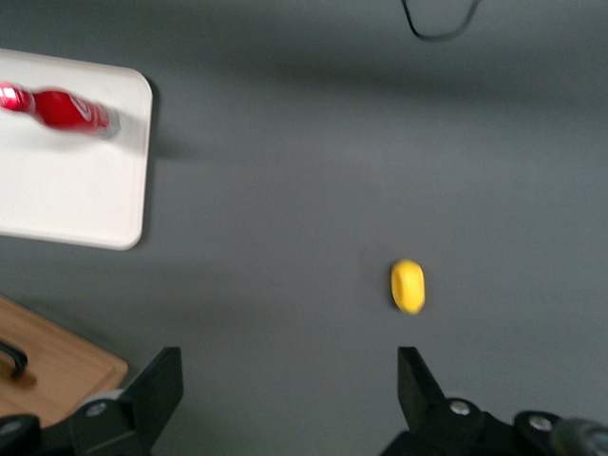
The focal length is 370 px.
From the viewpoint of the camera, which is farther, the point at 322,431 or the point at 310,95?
the point at 322,431

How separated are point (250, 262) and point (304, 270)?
87 mm

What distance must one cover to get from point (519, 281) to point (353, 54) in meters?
0.452

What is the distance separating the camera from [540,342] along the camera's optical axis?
2.031ft

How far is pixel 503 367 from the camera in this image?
0.622 meters

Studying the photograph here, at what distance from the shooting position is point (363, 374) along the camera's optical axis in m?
0.613

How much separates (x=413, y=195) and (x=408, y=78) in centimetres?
17.8

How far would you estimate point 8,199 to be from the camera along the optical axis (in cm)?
55.3

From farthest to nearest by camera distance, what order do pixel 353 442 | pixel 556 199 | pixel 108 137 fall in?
1. pixel 353 442
2. pixel 556 199
3. pixel 108 137

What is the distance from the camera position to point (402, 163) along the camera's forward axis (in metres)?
0.570

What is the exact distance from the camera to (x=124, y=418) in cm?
9.8

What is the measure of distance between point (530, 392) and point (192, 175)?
0.677 m

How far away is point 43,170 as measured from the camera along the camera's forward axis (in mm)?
550

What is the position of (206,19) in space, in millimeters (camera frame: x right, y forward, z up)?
(-148, 530, 306)

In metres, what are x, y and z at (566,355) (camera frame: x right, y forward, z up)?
(0.445, 0.625, -0.219)

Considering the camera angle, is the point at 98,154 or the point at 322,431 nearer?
the point at 98,154

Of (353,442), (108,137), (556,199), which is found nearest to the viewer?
(108,137)

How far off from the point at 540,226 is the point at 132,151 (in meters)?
0.655

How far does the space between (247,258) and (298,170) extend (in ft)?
0.526

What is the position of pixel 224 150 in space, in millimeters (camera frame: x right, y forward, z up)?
(-127, 557, 119)

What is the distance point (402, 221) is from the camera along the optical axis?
582 millimetres

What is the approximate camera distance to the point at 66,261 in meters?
0.569

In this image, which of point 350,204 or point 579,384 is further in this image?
point 579,384
